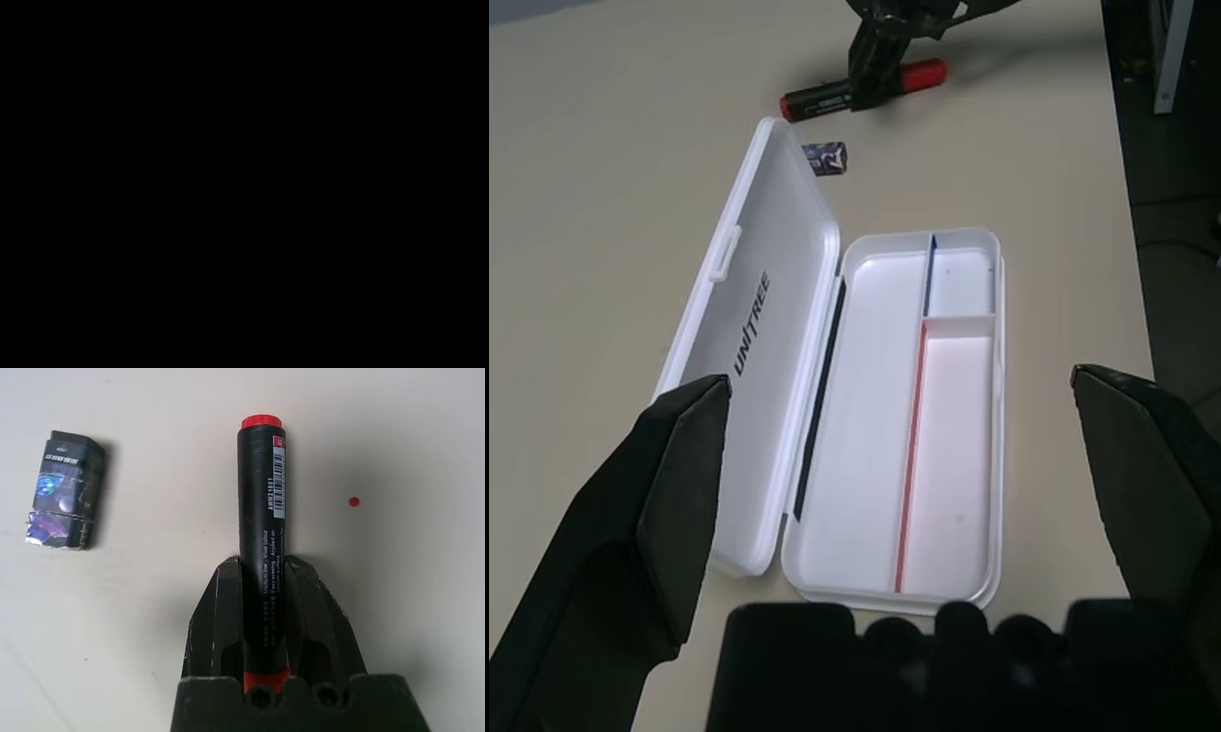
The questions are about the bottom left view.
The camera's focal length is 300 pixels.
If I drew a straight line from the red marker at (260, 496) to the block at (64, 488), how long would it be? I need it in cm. 7.1 centimetres
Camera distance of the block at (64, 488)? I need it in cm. 10.7 centimetres
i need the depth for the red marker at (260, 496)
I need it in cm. 10.8 centimetres
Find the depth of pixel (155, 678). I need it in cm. 11.7 centimetres
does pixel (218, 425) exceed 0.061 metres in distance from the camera Yep
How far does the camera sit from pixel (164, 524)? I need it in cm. 12.0 centimetres
